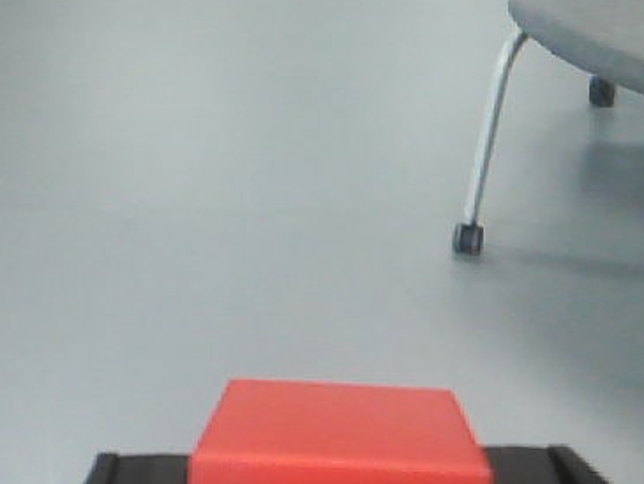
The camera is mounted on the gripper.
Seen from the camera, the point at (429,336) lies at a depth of 1351 mm.
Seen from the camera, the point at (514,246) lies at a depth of 1471 mm.
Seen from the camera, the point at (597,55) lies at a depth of 1127 mm.
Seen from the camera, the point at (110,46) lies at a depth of 2013 mm.
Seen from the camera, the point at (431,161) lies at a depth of 1645 mm.
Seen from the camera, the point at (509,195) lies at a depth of 1563 mm.
